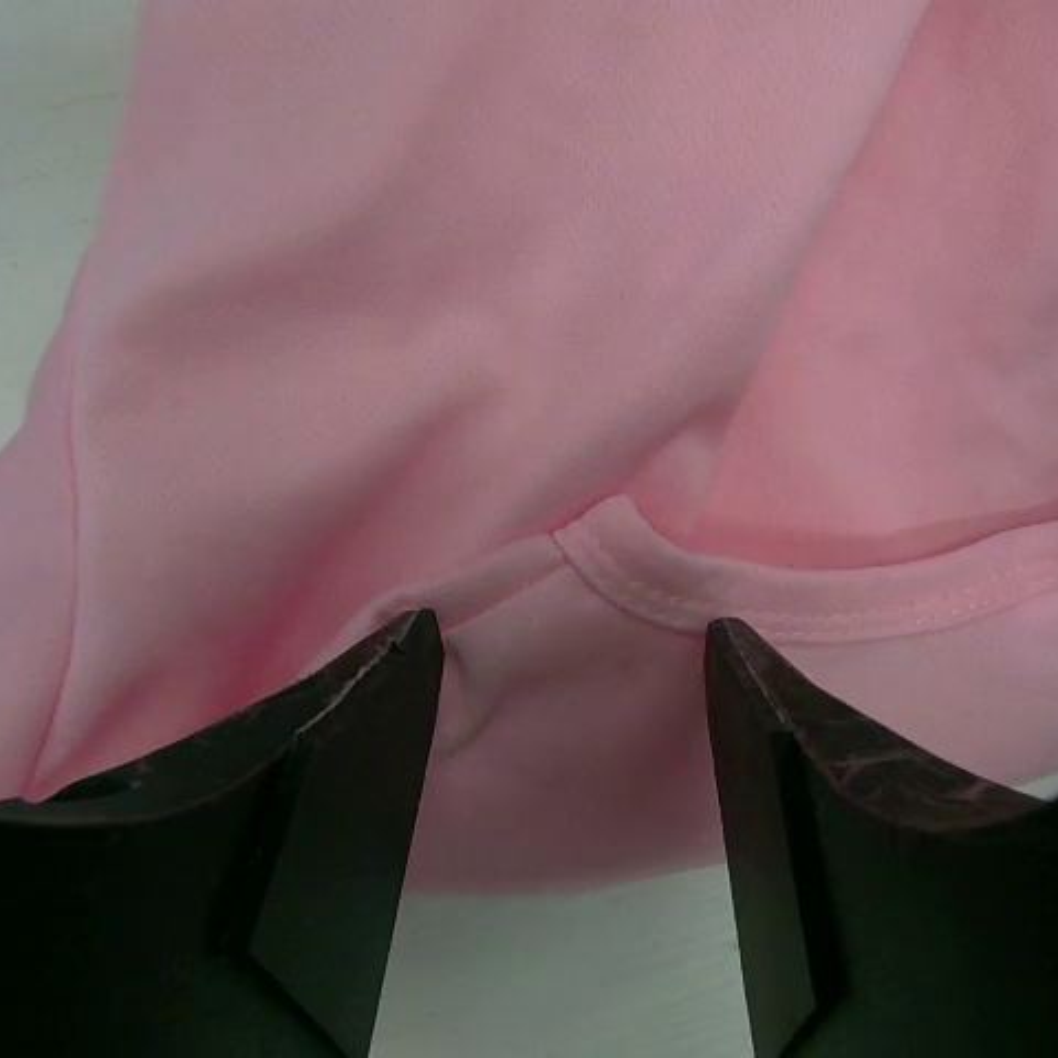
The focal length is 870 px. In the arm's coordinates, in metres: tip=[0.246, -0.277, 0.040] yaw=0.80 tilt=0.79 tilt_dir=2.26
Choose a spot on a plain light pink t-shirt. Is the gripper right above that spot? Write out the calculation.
Plain light pink t-shirt: pixel (878, 331)
Going straight down, the gripper lands at: (567, 627)
Offset right in the picture ≈ 0.060 m
Offset up in the picture ≈ 0.054 m
Picture right, in the arm's axes = (cos(yaw), sin(yaw)) = (cos(0.80), sin(0.80)) = (0.697, 0.717)
Picture up, in the arm's axes = (-sin(yaw), cos(yaw)) = (-0.717, 0.697)
Move = offset right × picture right + offset up × picture up = 0.060 × (0.697, 0.717) + 0.054 × (-0.717, 0.697) = (0.003, 0.081) m
Goal = tip + move = (0.246, -0.277) + (0.003, 0.081) = (0.249, -0.196) m
Length of the move = √(0.003² + 0.081²) = 0.081 m
Lined up (within 0.02 m)? 0.081 ≥ 0.02, so no
